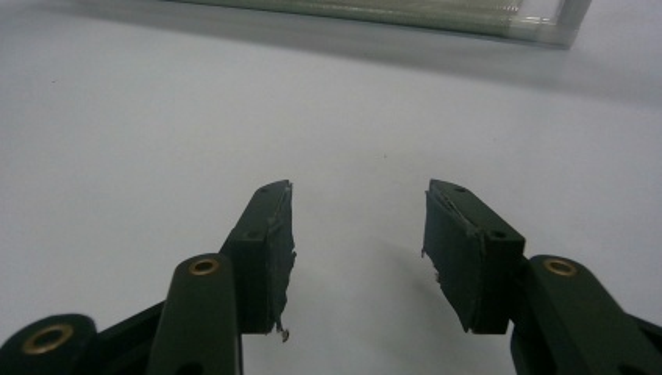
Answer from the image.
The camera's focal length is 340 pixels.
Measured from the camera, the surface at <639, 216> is 12.2 cm away.
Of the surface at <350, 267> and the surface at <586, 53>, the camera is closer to the surface at <350, 267>.
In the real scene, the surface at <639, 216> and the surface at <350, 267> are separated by 10.6 cm, point to point.
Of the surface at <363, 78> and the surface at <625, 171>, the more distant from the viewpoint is the surface at <363, 78>.
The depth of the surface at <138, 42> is 26.5 cm.
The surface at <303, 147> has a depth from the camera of 16.8 cm.
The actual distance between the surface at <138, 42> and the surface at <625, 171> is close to 31.7 cm.
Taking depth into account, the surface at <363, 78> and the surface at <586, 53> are 11.9 cm apart.
